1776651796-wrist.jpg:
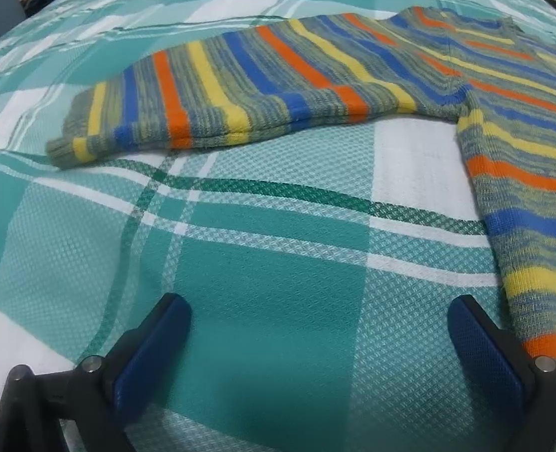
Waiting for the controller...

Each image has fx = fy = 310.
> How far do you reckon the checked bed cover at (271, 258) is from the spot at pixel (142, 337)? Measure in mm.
approx 48 millimetres
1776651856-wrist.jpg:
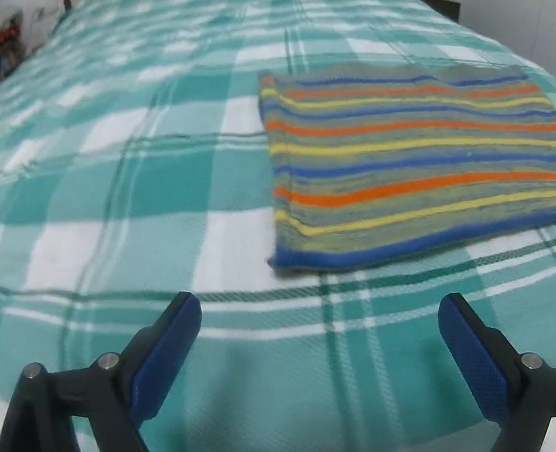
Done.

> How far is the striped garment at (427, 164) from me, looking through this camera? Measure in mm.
222 millimetres, roughly.
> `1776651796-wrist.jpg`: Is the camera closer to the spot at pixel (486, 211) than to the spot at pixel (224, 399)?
No.
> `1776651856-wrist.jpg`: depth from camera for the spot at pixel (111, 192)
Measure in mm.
I'd say 240 millimetres.
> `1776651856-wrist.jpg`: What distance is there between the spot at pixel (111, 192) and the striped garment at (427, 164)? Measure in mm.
Best guess: 268 millimetres.
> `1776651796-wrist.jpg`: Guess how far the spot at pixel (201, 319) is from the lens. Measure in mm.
I'd estimate 93 millimetres.
